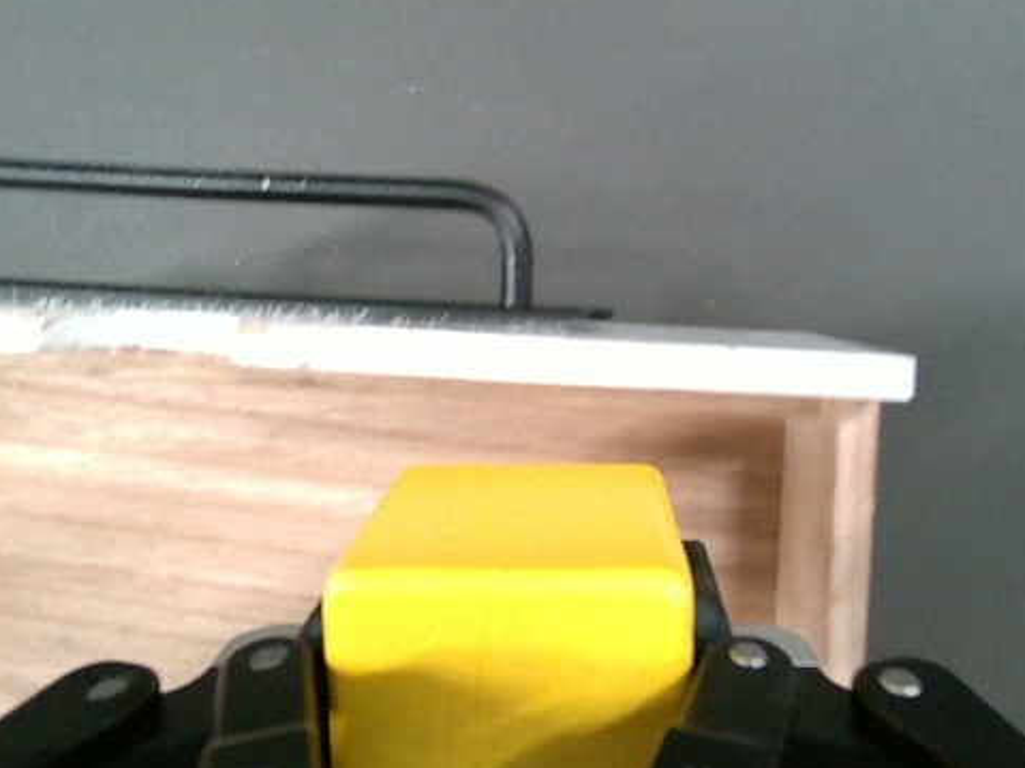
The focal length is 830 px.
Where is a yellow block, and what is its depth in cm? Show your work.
Location: (510, 604)
Edge pixels: (326, 638), (692, 638)
Apparent span = 692 - 326 = 366 px
Physical span: about 4.7 cm
Distance from the camera = focal length * physical span / apparent span = 830 * 4.7 / 366 = 10.7 cm
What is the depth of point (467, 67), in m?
0.34
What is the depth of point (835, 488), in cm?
18.8
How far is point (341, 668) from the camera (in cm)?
10.6
